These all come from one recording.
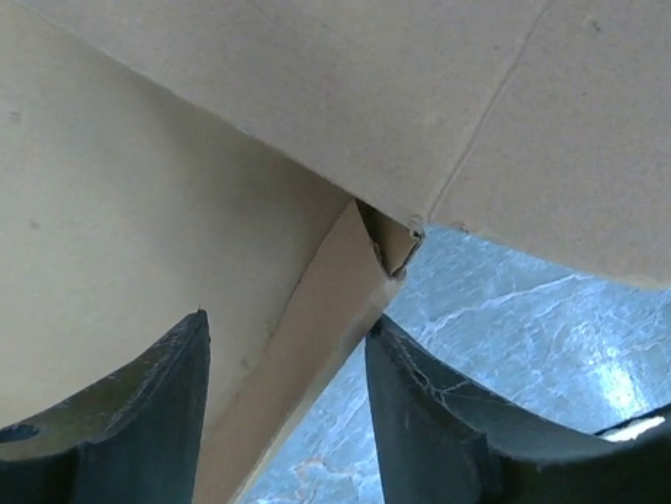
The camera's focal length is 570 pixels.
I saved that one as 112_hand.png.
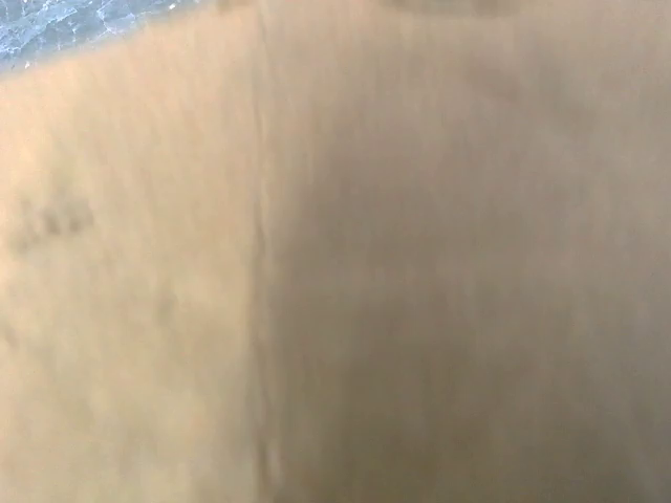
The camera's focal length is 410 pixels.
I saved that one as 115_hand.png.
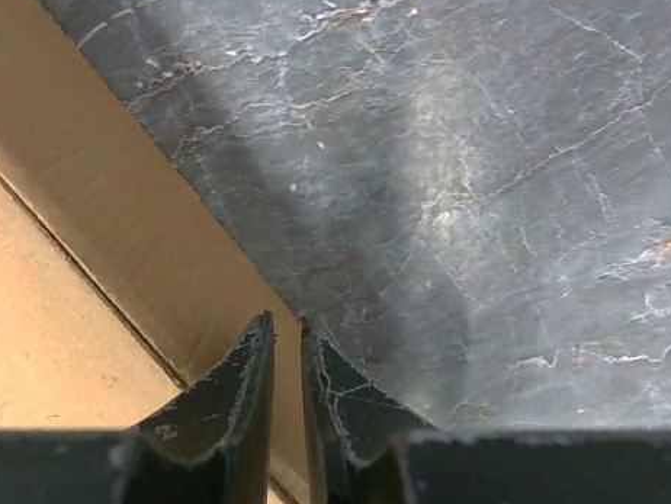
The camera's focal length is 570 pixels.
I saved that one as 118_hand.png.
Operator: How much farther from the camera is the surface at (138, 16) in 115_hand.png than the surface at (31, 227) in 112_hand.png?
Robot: 14.5 centimeters
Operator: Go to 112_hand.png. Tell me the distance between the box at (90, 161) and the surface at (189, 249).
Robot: ~4.2 centimeters
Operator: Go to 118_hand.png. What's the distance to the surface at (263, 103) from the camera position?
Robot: ~16.7 centimeters
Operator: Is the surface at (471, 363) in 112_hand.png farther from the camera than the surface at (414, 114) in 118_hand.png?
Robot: yes
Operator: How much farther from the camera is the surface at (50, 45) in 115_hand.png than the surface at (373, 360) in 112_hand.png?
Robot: 20.6 centimeters
